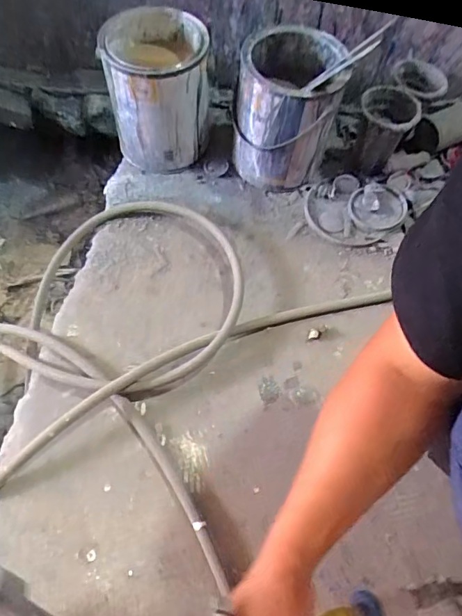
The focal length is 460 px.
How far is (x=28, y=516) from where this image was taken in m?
0.560

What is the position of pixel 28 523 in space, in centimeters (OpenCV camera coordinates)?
(-24.6, 26.3, 55.6)

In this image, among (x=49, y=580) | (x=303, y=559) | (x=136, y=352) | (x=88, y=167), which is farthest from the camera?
(x=88, y=167)

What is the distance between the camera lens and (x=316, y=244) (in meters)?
0.769

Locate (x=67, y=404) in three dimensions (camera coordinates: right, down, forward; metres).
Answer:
(-0.222, 0.132, 0.624)

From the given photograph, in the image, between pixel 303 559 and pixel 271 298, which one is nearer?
pixel 303 559

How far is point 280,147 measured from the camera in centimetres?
72.7

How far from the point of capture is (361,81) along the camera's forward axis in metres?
0.856

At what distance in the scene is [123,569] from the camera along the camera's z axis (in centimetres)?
53.2

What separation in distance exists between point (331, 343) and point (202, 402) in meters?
0.211

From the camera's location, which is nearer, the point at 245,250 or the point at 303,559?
the point at 303,559

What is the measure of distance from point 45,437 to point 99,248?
1.060 ft

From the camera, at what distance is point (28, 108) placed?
1022 mm

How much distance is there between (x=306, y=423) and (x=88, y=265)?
0.419 m

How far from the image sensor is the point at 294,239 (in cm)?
77.0

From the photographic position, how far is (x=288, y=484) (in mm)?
588

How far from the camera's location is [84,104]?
3.177 ft

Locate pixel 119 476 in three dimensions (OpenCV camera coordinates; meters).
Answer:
(-0.143, 0.216, 0.585)

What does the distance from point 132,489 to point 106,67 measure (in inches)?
23.83

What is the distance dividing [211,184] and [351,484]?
0.586 meters

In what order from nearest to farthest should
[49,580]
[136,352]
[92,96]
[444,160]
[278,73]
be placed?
[49,580], [136,352], [278,73], [444,160], [92,96]

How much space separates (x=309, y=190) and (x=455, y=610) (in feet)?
2.070

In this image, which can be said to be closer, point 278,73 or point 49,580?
point 49,580
